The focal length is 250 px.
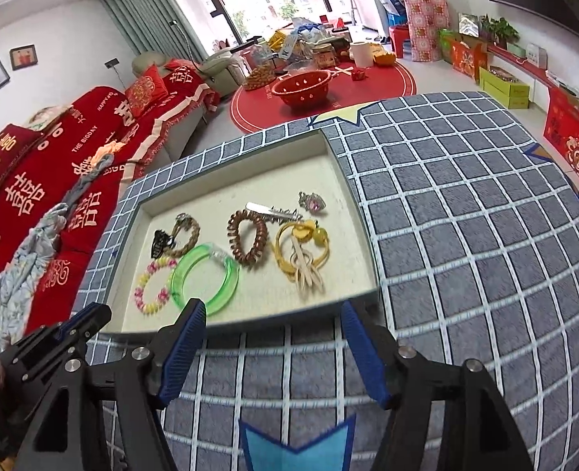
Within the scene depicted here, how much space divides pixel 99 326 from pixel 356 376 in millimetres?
215

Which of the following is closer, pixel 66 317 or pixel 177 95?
pixel 66 317

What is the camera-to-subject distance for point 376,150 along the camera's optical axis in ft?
0.924

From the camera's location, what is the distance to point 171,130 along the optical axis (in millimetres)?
1374

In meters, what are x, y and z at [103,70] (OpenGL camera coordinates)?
(-1.953, 1.808, -1.698)

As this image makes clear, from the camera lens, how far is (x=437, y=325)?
5.99 inches

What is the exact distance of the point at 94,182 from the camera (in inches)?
37.61

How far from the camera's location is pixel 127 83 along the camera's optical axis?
2.043 metres

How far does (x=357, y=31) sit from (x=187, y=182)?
14.504ft

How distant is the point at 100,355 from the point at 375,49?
119.4cm

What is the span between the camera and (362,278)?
19.5cm

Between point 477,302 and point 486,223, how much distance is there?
3.12 inches

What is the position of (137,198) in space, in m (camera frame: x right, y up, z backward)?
(-0.305, 0.076, -0.438)

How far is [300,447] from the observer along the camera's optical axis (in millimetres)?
130

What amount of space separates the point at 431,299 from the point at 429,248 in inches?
1.78

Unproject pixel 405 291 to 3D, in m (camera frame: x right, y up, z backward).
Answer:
(0.090, -0.042, -0.176)

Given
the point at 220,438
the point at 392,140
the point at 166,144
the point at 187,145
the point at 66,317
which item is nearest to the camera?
the point at 220,438

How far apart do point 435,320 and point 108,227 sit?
0.538m

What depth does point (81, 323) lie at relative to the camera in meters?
0.149

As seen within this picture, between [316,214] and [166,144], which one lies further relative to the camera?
[166,144]

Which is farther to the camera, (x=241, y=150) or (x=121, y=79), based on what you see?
(x=121, y=79)

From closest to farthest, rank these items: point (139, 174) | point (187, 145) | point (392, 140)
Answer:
point (392, 140)
point (139, 174)
point (187, 145)

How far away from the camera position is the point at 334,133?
1.093 ft
